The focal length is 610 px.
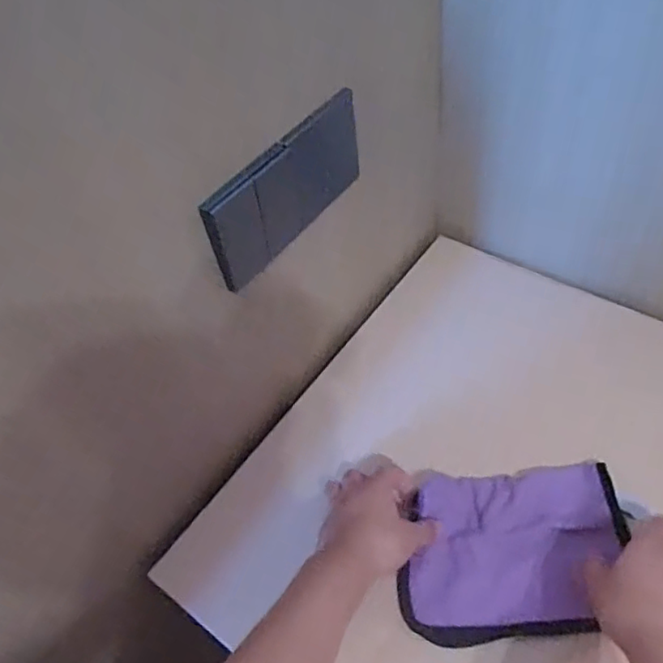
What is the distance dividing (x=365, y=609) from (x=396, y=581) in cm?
3.6

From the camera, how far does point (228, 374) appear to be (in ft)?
1.81

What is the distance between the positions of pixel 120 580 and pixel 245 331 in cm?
23.8

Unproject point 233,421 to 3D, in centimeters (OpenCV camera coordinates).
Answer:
(-9.3, 8.5, 57.2)

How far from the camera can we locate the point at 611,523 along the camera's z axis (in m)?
0.50

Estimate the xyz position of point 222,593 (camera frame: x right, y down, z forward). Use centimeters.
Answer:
(-9.4, 22.5, 52.3)

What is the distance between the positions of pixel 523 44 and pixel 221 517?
0.53 metres

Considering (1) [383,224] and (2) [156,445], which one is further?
(1) [383,224]

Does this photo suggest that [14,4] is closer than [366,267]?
Yes

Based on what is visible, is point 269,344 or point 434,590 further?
point 269,344

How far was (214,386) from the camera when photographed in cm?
54.1

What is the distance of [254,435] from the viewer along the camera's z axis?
0.60 meters

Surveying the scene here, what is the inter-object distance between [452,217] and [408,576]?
40.3 centimetres

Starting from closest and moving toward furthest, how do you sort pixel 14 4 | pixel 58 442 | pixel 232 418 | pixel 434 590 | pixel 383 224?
pixel 14 4 → pixel 58 442 → pixel 434 590 → pixel 232 418 → pixel 383 224

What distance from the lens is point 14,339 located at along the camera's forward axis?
1.147 feet

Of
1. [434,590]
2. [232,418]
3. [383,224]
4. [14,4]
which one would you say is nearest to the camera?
[14,4]

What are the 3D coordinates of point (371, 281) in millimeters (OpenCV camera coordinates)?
(45, -55, 677)

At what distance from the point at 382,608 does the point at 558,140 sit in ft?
1.60

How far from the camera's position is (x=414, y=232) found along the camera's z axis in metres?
0.70

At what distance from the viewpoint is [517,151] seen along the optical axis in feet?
2.14

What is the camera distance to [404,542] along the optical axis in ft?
1.49

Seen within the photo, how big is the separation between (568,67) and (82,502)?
0.58 meters

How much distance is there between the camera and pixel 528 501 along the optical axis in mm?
532
